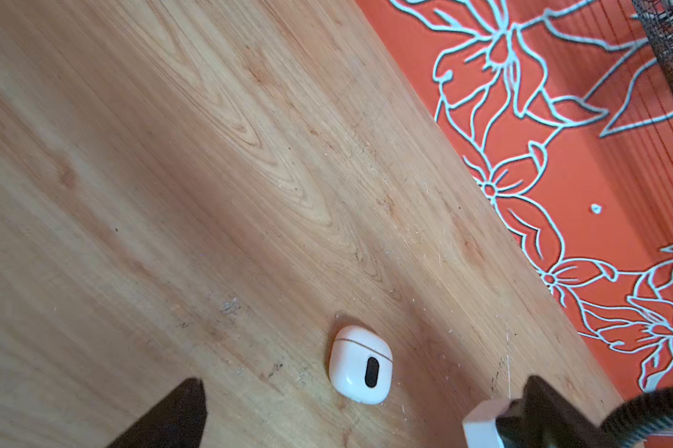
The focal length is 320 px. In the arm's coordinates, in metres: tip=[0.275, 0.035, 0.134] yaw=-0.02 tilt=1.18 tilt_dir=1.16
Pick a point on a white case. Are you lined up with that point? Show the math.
White case: at (361, 370)
Spot straight below the gripper: (199, 410)
Offset right in the picture ≈ 0.097 m
Offset up in the picture ≈ 0.024 m
Picture right, in the arm's axes = (cos(yaw), sin(yaw)) = (cos(-0.02), sin(-0.02)) = (1.000, -0.020)
Picture up, in the arm's axes = (-sin(yaw), cos(yaw)) = (0.020, 1.000)
Move = offset right × picture right + offset up × picture up = 0.097 × (1.000, -0.020) + 0.024 × (0.020, 1.000) = (0.097, 0.022) m
Target = tip + move = (0.275, 0.035) + (0.097, 0.022) = (0.372, 0.057) m
Distance to move = √(0.097² + 0.022²) = 0.099 m
Lined up (within 0.02 m)? 0.099 ≥ 0.02, so no
